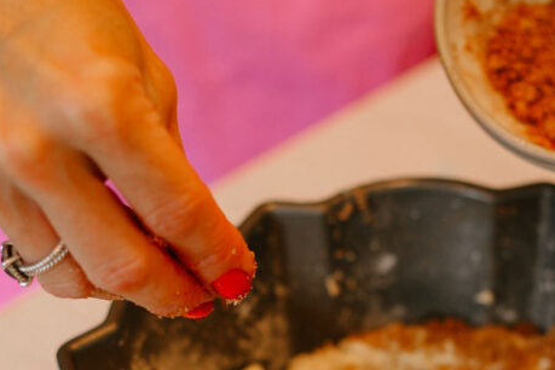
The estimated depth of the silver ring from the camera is 43.6cm.
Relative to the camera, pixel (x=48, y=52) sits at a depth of 40.0cm.
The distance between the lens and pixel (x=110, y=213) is 41.3cm.
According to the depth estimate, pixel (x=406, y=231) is 58.4cm from the camera.
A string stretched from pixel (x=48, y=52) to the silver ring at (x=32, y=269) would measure 6.6cm.
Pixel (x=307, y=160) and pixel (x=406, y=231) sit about 12.9cm from each other.
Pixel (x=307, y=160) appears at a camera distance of 69.9cm.
